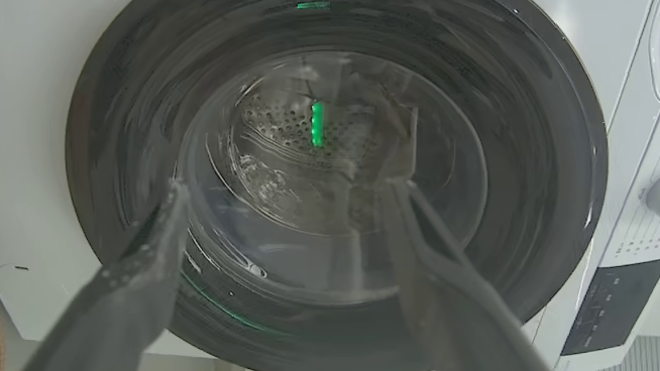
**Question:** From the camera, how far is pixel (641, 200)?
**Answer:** Pixel (641, 200) sits about 527 millimeters away.

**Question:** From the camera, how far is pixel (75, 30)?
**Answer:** Pixel (75, 30) sits about 419 millimeters away.

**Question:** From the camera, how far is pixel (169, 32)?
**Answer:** Pixel (169, 32) sits about 385 millimeters away.

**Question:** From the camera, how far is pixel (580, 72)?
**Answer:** Pixel (580, 72) sits about 388 millimeters away.

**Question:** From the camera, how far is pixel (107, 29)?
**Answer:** Pixel (107, 29) sits about 382 millimeters away.

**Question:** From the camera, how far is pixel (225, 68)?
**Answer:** Pixel (225, 68) sits about 420 millimeters away.

